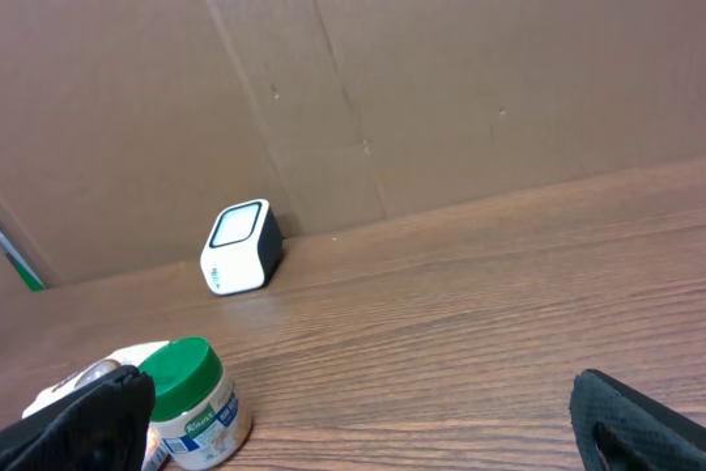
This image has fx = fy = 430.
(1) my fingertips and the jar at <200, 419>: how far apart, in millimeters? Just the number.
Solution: 265
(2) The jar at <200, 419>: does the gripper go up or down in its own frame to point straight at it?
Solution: down
